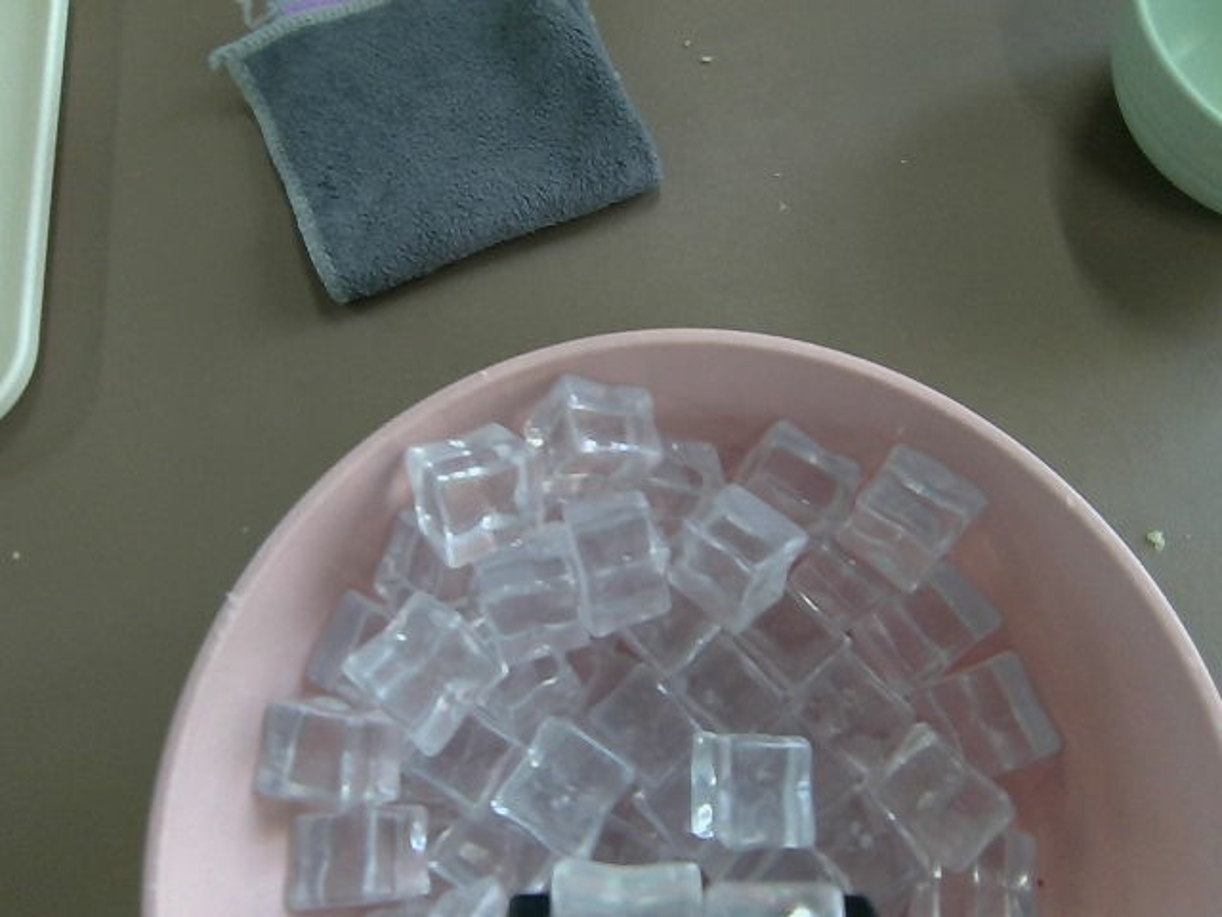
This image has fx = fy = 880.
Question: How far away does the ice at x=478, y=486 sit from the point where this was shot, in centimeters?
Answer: 19.4 centimeters

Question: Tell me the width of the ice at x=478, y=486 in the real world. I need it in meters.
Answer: 0.029 meters

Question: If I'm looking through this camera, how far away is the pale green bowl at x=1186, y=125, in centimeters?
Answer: 25.2 centimeters

